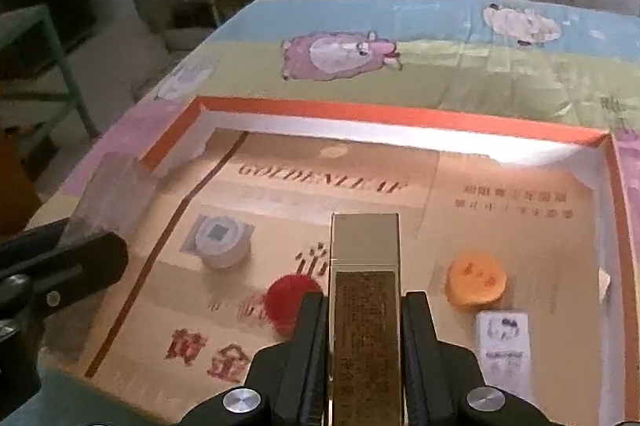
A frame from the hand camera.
To push the orange cap at pixel (x=477, y=280) away from the white round lid, which side of the orange cap at pixel (x=477, y=280) does my hand go on, right or left, from the camera's view?
Answer:
left
Would a gripper moving from the white round lid to the orange cap at pixel (x=477, y=280) need to go rightward in the frame?
Answer:
yes
If a hook dragged the small white box at pixel (x=504, y=343) horizontally until it reached the nearer side edge of the picture, would it move left or right?
Answer:
right
